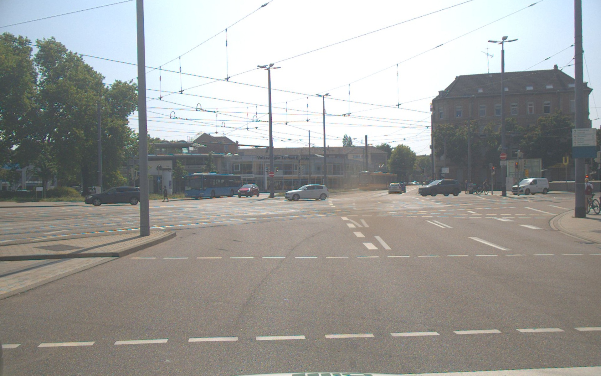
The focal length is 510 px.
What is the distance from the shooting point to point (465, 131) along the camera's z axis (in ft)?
259

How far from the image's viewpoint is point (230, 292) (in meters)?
7.44

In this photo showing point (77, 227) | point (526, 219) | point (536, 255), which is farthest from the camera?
point (526, 219)

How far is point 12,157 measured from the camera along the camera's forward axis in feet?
223

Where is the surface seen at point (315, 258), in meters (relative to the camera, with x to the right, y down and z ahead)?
(0.23, 1.51, 10.87)

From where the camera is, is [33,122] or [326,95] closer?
[33,122]

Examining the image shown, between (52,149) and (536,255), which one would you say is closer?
(536,255)

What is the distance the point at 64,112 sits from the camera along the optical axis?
68.8m

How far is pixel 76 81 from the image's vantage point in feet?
231

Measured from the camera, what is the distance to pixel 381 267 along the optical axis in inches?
378

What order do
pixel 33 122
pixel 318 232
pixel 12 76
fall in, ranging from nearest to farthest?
1. pixel 318 232
2. pixel 12 76
3. pixel 33 122

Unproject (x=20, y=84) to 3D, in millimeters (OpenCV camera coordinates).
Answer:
(-30746, -10310, 54598)

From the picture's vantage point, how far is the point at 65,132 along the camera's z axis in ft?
201

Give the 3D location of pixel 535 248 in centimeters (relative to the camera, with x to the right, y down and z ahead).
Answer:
(581, 153, 1274)

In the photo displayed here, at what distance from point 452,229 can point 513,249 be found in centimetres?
510

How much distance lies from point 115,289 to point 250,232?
909 cm

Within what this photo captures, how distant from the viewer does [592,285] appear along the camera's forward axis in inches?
315

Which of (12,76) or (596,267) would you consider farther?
(12,76)

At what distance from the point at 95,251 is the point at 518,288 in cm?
825

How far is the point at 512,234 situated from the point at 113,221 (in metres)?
16.0

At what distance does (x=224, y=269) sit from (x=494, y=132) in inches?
3025

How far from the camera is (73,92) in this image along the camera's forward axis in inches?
2469

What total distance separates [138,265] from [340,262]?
13.2 ft
